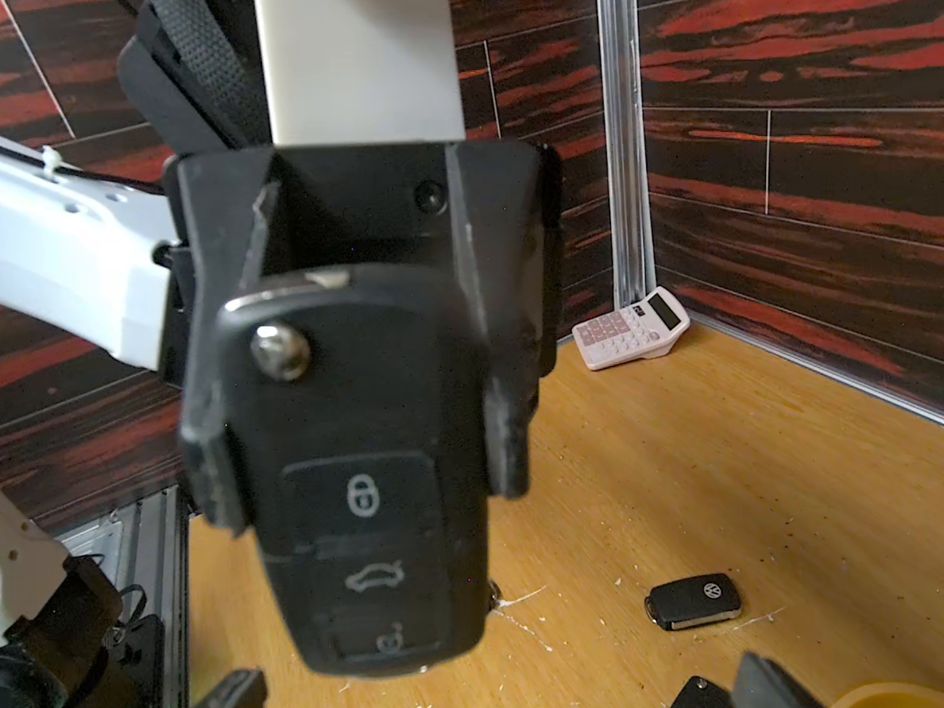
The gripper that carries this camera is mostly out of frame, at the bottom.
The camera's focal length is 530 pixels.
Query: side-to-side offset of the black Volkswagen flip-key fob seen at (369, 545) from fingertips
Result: Left: 1.8 centimetres.
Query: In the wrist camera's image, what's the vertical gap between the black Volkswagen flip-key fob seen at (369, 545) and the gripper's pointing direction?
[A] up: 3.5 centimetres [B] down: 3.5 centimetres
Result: A
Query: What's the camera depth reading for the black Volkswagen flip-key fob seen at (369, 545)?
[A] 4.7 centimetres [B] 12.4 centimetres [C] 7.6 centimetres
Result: C
